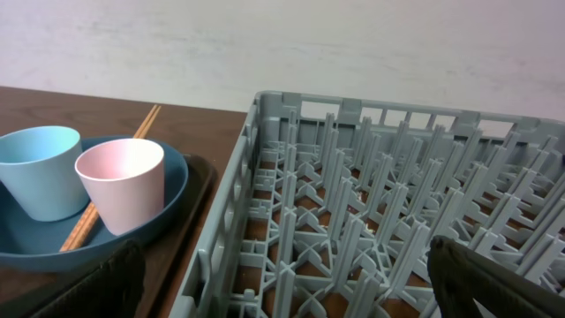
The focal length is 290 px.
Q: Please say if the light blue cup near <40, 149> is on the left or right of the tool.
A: Left
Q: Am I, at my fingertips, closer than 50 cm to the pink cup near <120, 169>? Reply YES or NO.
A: YES
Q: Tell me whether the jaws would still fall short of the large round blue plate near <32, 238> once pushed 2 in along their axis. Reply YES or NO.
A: YES
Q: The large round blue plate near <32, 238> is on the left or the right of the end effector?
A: Left
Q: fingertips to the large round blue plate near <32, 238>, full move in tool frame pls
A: 25.0 cm left, 12.2 cm down and 15.2 cm forward
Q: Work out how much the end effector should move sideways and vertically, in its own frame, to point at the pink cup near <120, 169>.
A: 17.2 cm left and 6.7 cm down
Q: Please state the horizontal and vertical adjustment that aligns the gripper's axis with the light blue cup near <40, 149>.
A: 26.4 cm left and 5.0 cm down
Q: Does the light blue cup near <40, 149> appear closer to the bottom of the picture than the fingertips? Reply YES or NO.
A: NO
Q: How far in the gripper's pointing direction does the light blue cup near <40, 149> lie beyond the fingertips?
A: 21.2 cm
